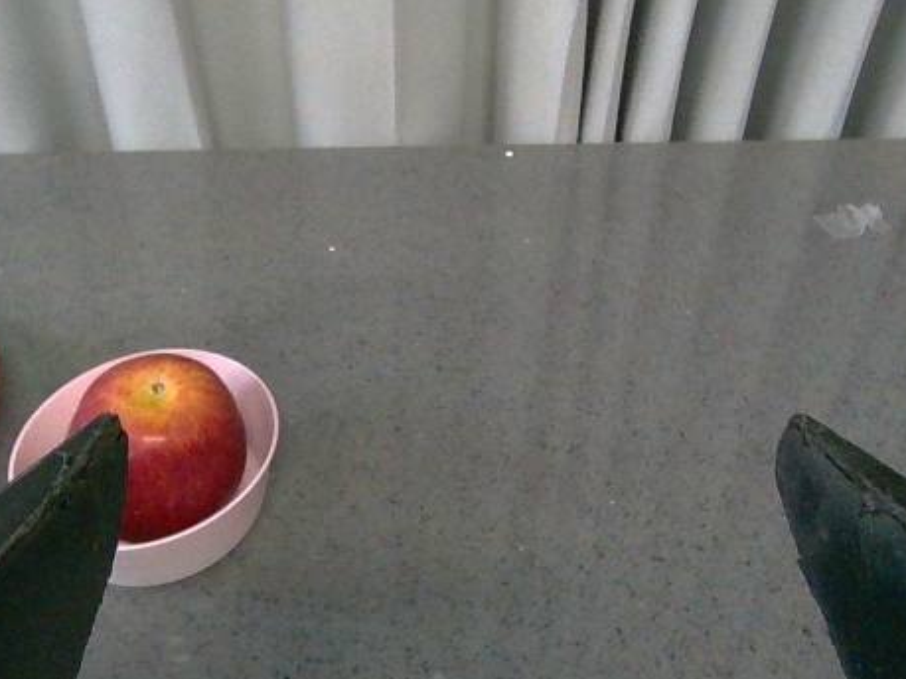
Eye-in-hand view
Operator: How far do the fingertips need to slide left or right to match up with the apple? Report lengths in cm. Positive means right.
Robot: -9.8
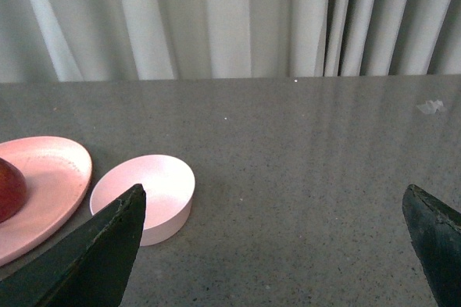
Operator: How far do the fingertips need to slide left or right to match up with the apple? Report lengths in cm. Use signs: + is right.
Robot: -29.8
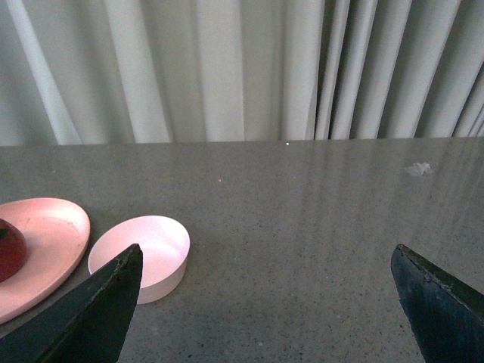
Operator: How far do the fingertips need to slide left or right to match up with the apple? Report lengths in cm. Positive means right.
Robot: -29.9
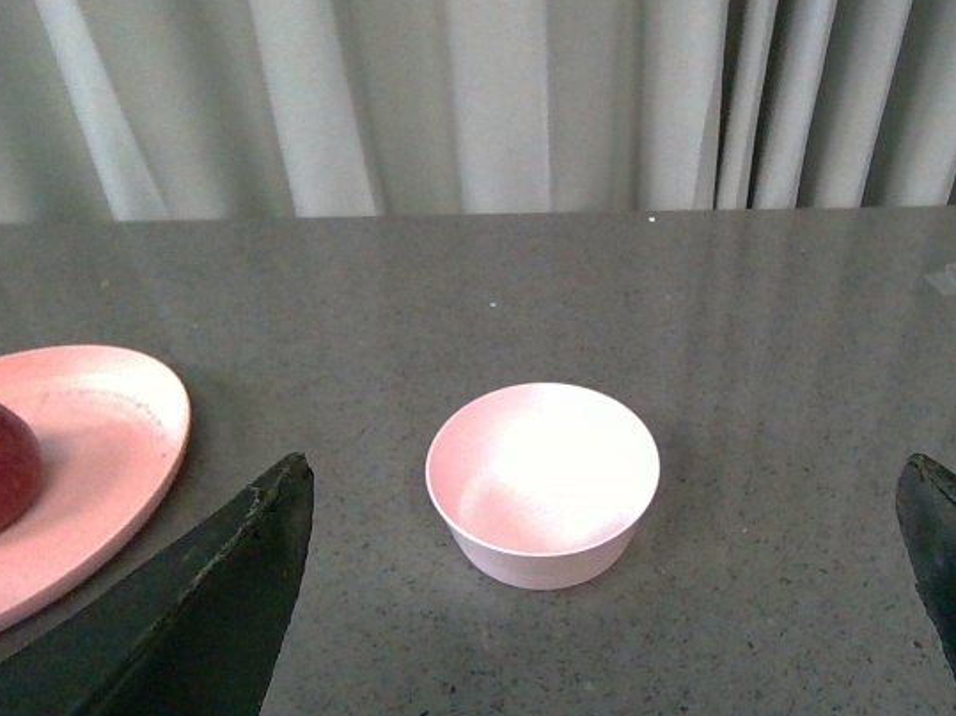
Operator: How far do the fingertips need to slide left or right to match up with the bowl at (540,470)? Report lengths in cm. Count right as positive.
Robot: -1.3
